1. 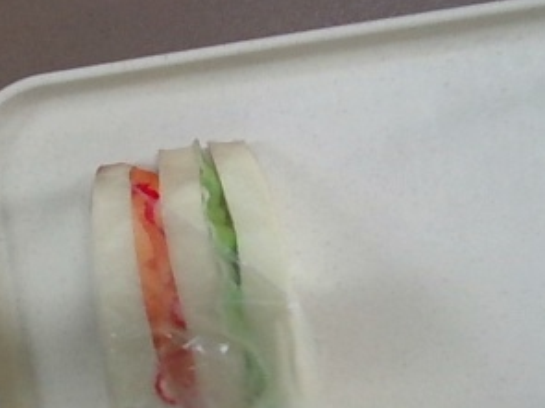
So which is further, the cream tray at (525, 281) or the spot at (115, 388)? The cream tray at (525, 281)
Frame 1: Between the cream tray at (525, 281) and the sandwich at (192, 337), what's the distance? 0.111 m
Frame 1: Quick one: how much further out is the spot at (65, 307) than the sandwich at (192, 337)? 0.063 m
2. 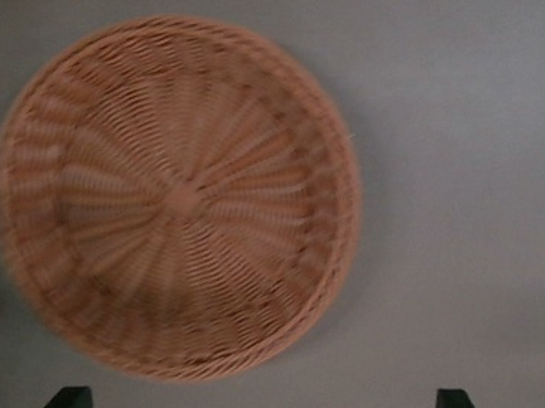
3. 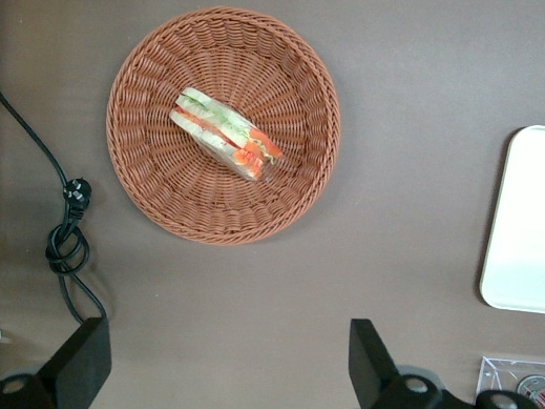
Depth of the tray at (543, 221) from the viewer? 0.587 m
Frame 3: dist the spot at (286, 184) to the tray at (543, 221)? 0.372 m
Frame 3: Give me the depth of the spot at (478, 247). 0.595 m
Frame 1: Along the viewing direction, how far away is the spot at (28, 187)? 0.219 m
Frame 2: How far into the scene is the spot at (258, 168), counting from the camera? 0.501 m
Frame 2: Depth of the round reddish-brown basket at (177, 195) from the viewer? 0.508 m
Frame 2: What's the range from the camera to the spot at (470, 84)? 0.498 m
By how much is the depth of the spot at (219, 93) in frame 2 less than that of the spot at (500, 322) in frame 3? 0.122 m
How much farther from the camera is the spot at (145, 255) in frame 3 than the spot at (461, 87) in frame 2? 0.093 m
